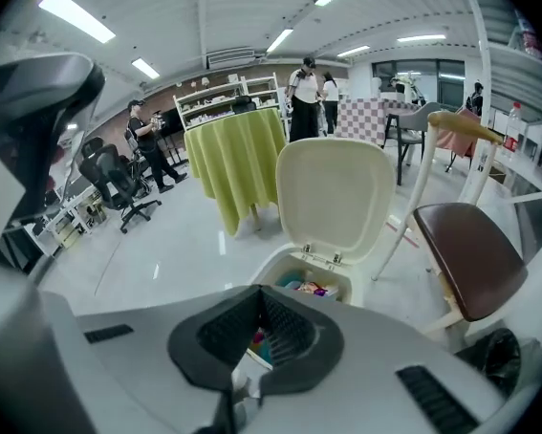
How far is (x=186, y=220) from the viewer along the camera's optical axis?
4.254 ft

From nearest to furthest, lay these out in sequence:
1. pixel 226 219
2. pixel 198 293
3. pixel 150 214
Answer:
1. pixel 198 293
2. pixel 226 219
3. pixel 150 214

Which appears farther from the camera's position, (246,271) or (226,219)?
(226,219)

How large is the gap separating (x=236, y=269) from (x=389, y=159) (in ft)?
2.683

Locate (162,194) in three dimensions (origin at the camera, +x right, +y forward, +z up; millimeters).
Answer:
(-1914, 2158, 400)

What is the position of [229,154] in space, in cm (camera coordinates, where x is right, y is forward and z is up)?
(-20.3, 66.5, 31.3)

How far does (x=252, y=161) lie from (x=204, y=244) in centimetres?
69.7

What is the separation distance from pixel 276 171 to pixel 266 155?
0.545 meters

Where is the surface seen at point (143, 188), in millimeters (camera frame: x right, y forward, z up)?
(-2666, 2371, 594)

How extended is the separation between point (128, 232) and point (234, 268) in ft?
5.440

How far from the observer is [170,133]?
11.172 ft

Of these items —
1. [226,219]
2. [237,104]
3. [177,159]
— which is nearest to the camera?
[226,219]

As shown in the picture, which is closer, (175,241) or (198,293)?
(198,293)

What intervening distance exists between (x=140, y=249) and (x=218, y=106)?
174.29 inches

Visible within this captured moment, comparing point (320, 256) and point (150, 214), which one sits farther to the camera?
point (150, 214)

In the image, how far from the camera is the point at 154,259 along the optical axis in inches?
36.40

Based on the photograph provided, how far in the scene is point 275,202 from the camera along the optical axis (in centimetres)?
92.7

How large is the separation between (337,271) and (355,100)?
1.752 m

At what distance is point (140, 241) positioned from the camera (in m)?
1.149

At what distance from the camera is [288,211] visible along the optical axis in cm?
29.5

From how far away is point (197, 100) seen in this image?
10.580 feet

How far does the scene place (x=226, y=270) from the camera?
79.2cm

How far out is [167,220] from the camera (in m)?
1.376
